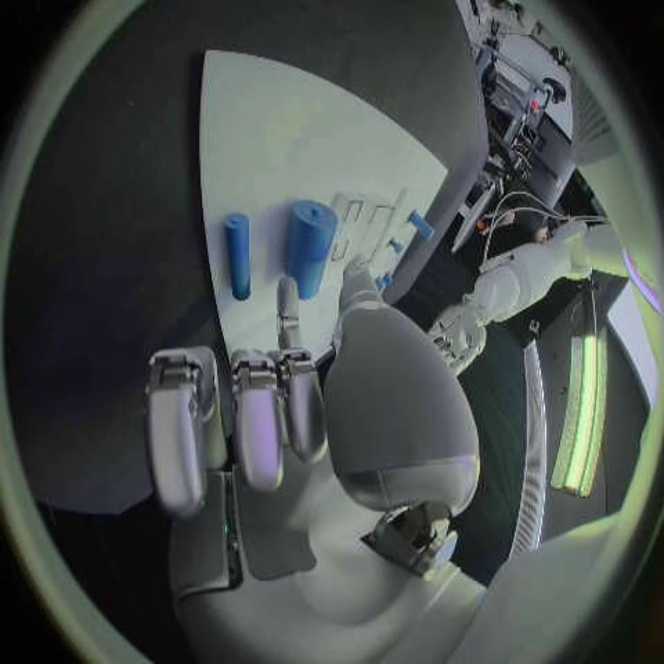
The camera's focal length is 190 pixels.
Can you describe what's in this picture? A robotic hand reaches toward a pale board holding blue cylinders and some white pieces, with another robot arm and equipment in the background.
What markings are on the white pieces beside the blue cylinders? They have thin dark rectangular outlines on them.
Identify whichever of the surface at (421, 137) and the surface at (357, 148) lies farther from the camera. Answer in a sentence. The surface at (421, 137) is farther.
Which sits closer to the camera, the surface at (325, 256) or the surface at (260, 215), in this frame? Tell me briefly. The surface at (260, 215).
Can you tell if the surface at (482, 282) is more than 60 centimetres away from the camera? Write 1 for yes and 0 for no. 0
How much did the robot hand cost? Can't tell from the photo.
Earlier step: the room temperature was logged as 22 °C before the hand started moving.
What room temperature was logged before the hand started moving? The logged room temperature was 22 °C.
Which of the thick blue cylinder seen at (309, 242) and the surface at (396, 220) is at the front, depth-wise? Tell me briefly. The thick blue cylinder seen at (309, 242), it seems.
